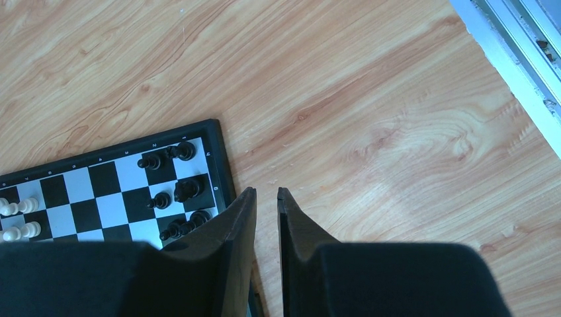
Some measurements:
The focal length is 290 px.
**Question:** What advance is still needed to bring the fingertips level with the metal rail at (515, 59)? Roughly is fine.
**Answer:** 13 centimetres

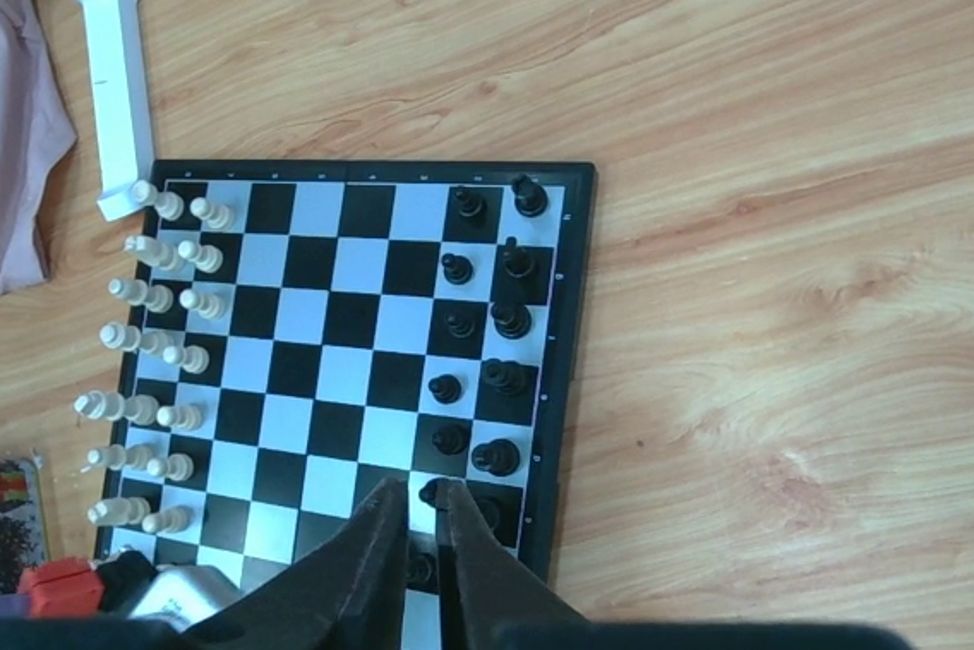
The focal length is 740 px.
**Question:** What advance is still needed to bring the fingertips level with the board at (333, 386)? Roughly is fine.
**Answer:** 19 centimetres

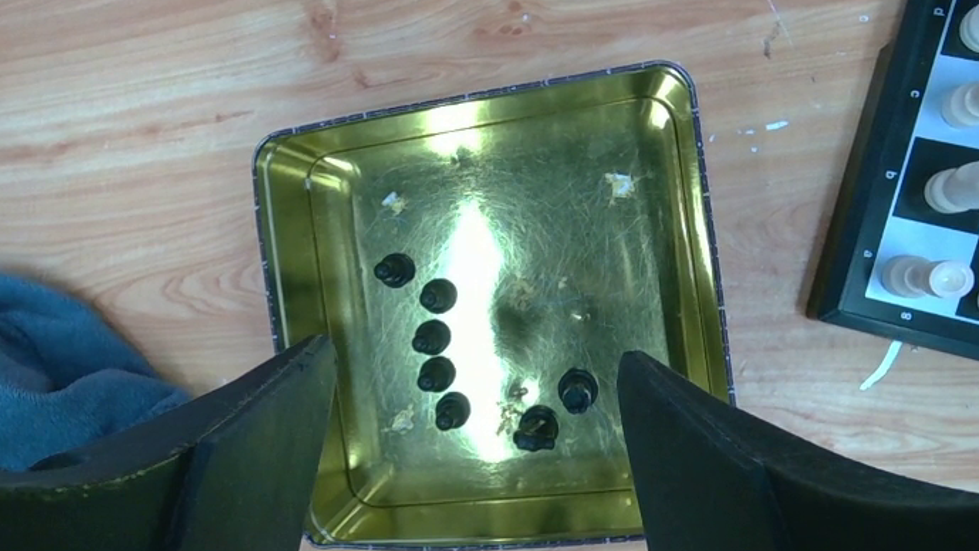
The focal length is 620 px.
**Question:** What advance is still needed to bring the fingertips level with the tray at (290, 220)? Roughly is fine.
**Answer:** 11 centimetres

